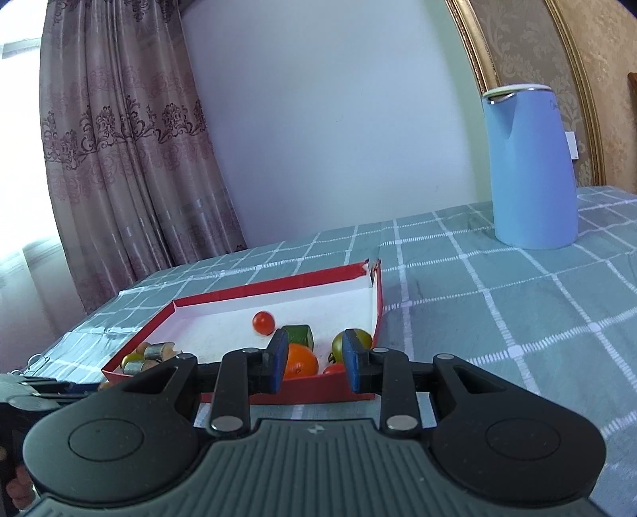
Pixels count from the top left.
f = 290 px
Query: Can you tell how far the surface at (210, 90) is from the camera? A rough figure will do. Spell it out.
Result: one hundred twenty-three centimetres
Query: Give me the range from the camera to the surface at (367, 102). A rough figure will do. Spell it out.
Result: ninety-eight centimetres
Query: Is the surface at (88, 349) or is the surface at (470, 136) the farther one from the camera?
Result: the surface at (470, 136)
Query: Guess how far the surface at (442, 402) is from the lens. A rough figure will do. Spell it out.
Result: seven centimetres
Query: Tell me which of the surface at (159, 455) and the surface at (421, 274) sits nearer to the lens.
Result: the surface at (159, 455)
